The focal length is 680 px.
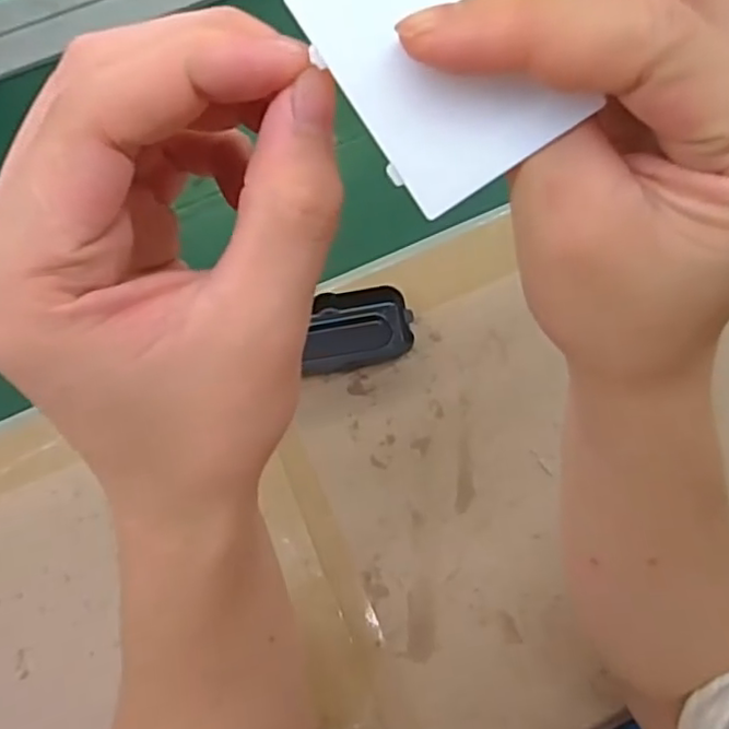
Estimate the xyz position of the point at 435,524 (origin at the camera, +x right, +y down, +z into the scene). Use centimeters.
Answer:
(4.8, 10.5, 44.4)

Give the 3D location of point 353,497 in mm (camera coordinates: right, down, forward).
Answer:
(-6, 89, 455)

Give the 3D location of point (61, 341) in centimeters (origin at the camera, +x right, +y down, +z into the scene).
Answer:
(-6.4, -0.5, 15.1)

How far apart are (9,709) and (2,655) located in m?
0.032

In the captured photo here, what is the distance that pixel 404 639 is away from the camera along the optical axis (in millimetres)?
421

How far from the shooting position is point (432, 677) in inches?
16.23

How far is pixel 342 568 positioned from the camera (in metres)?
0.440

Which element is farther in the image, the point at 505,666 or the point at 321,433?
the point at 321,433

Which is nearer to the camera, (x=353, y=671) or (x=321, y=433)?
(x=353, y=671)

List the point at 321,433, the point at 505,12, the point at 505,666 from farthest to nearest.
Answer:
the point at 321,433
the point at 505,666
the point at 505,12

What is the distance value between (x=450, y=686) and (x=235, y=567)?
24.9 cm

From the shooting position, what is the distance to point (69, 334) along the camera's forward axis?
0.151 metres

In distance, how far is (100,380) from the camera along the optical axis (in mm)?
158

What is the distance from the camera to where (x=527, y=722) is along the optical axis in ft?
1.308

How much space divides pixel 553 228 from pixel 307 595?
13.42 inches

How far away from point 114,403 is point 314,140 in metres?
0.076

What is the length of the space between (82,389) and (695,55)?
14.6 centimetres

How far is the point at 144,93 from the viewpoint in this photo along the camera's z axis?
5.42 inches

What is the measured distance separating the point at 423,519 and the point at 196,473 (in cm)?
28.5

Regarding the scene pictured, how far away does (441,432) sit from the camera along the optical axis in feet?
1.520

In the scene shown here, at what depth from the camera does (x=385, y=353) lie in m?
0.484

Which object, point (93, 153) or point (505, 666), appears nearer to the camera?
point (93, 153)

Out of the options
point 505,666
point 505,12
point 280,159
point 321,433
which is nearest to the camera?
point 505,12
